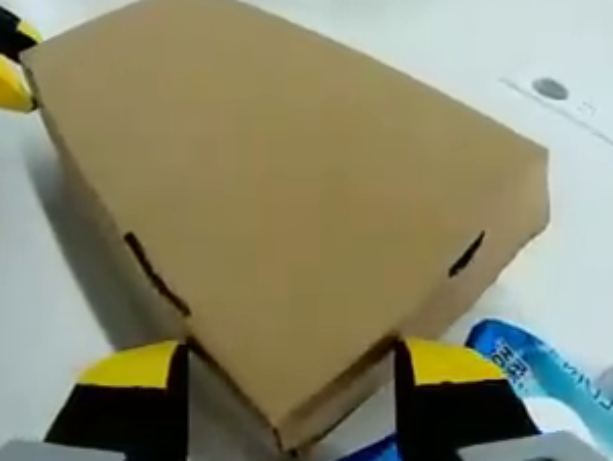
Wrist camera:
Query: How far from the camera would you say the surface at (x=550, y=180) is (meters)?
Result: 0.278 meters
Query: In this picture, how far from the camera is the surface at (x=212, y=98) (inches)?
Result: 7.1 inches
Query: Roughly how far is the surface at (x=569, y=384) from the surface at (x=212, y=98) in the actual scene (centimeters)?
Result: 19.9 centimeters
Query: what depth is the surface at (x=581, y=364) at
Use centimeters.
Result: 19.1 centimeters
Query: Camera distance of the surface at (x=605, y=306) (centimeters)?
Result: 21.1 centimeters
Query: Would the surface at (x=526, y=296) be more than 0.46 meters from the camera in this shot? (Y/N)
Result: N
